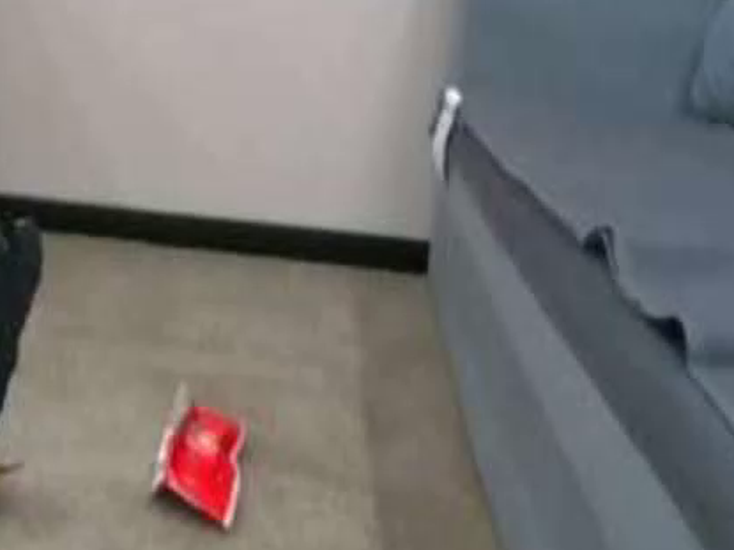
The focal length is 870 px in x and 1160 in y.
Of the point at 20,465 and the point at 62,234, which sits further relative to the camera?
the point at 62,234

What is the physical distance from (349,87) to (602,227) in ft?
3.031

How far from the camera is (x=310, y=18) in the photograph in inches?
58.48

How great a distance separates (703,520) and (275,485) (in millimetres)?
604

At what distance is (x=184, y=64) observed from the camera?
1.485 metres

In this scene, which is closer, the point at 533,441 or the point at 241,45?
the point at 533,441

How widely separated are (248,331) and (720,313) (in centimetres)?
86.5

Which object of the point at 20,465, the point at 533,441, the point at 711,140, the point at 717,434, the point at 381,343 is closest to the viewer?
the point at 717,434

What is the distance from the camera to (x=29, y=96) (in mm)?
1473

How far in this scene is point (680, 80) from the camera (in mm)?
1369

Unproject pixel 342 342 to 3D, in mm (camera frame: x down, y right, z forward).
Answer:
(76, -39, 1315)

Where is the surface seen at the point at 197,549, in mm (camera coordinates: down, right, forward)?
(207, -172, 863)

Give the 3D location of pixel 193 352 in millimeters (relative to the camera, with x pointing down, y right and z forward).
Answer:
(83, -248, 1215)

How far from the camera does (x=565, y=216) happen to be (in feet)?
2.304

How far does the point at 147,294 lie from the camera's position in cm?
135.2

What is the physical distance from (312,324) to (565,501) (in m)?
0.726

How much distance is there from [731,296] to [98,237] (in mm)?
1203

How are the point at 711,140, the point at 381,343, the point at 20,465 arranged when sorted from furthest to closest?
1. the point at 381,343
2. the point at 711,140
3. the point at 20,465

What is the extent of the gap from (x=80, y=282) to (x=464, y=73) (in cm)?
66.5

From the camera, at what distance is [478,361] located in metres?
1.000

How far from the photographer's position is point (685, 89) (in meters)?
1.370

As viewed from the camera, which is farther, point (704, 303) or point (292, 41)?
point (292, 41)

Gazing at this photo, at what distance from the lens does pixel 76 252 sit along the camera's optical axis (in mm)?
1463
